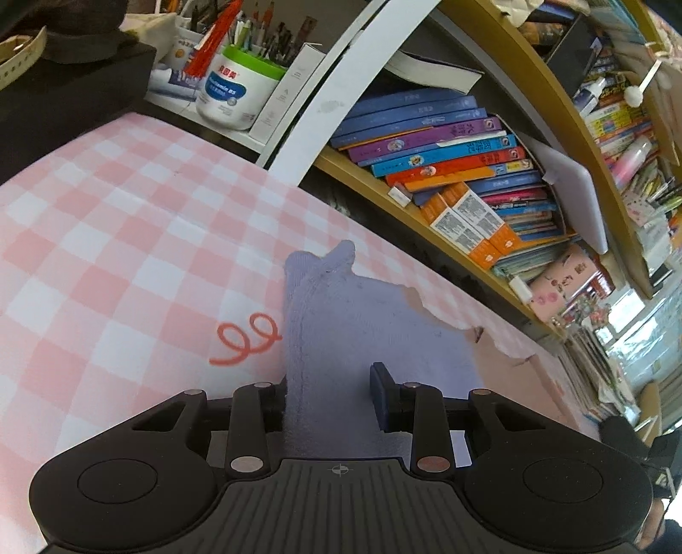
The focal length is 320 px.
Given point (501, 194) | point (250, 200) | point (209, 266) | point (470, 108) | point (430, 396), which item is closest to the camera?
point (430, 396)

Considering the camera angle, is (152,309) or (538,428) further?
(152,309)

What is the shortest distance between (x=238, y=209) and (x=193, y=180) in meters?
0.047

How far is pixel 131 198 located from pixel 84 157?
6.6 centimetres

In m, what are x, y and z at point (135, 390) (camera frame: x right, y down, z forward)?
(-0.085, 0.040, 0.107)

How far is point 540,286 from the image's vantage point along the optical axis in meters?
0.540

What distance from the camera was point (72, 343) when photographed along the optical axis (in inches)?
3.87

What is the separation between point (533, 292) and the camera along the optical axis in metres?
0.547

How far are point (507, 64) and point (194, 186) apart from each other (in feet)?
1.442

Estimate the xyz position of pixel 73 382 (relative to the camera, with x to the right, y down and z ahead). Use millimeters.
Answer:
(-106, 35, 90)

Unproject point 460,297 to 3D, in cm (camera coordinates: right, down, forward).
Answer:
(17.1, 0.4, 43.6)

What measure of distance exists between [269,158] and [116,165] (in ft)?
0.656

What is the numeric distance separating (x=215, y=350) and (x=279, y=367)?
0.036 metres

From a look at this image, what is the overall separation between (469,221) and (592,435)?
525mm

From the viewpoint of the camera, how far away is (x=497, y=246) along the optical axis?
453 millimetres

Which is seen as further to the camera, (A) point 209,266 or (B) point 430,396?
(A) point 209,266

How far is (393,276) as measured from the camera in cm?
33.5

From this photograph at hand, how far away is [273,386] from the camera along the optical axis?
0.102 metres

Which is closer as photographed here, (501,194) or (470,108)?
(470,108)

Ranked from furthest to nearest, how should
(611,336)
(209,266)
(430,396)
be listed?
1. (611,336)
2. (209,266)
3. (430,396)

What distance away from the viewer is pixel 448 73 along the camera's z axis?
0.298m

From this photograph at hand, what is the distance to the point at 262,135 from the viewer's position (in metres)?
0.365

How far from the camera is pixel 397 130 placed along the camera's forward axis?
1.269 feet
